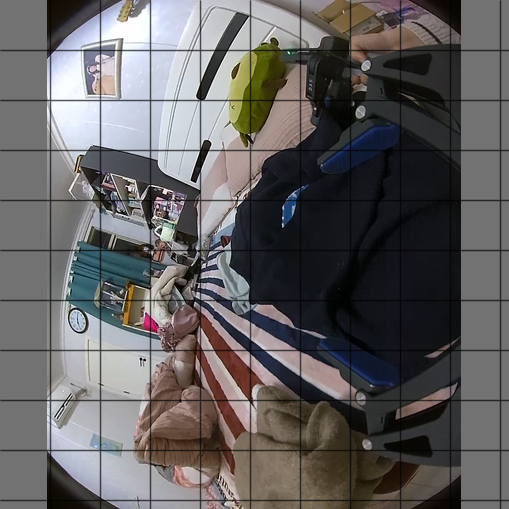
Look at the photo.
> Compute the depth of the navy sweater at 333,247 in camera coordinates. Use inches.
10.0
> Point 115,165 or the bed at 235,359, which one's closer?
bed at 235,359
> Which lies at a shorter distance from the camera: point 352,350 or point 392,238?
point 352,350
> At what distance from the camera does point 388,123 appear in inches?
2.1
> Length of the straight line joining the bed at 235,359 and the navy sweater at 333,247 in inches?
16.9
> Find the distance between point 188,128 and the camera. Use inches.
37.4
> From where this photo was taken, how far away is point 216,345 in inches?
26.5
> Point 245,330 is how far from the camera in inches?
19.4
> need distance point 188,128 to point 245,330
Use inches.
45.5
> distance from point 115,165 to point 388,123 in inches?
79.2
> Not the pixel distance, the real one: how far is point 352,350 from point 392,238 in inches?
6.4
